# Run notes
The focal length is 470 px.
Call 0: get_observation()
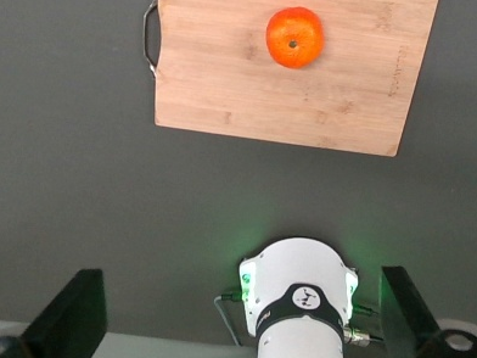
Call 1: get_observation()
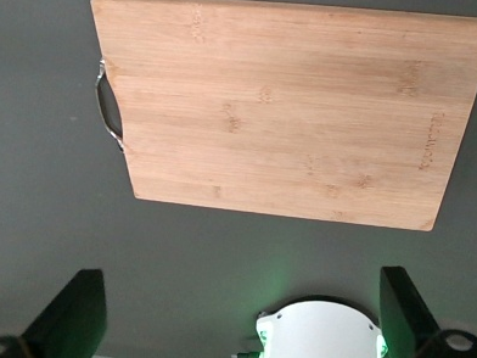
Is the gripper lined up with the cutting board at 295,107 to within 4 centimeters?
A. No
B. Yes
A. No

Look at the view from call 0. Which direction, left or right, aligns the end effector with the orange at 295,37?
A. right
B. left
A. right

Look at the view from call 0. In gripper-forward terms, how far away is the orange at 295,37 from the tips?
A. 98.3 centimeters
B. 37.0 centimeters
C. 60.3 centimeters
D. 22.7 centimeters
B. 37.0 centimeters

